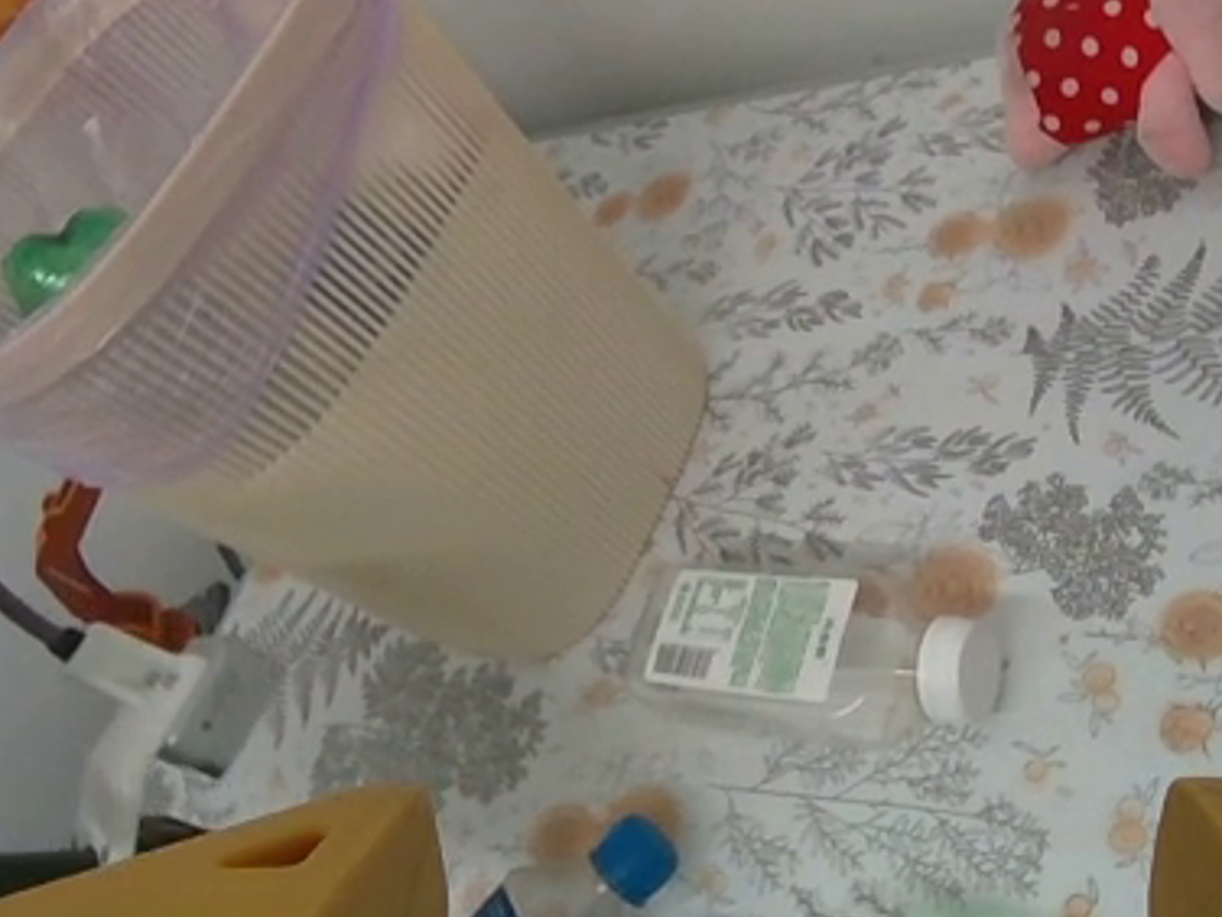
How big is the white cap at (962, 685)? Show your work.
True size ~ 3.8 cm
Edge pixels: (962, 619), (962, 723)
Apparent size = 723 - 619 = 104 px
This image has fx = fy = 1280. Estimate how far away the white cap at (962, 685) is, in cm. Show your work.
Distance = focal length * true size / apparent size = 1280 * 3.8 / 104 = 46.8 cm
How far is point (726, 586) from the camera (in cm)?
55.0
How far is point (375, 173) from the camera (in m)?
0.49
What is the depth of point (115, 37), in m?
0.62
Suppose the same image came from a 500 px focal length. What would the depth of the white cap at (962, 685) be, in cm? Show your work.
Distance = focal length * true size / apparent size = 500 * 3.8 / 104 = 18.3 cm
